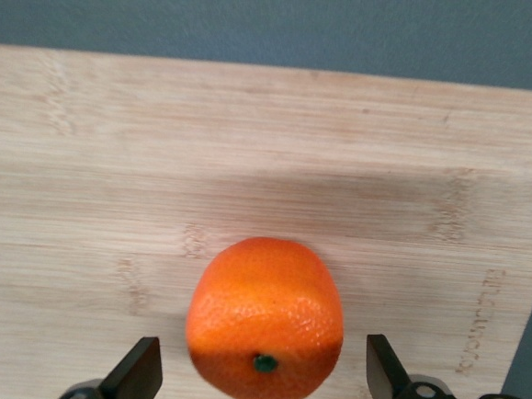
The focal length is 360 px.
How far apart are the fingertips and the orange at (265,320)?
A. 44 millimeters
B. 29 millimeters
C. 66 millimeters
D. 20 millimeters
A.

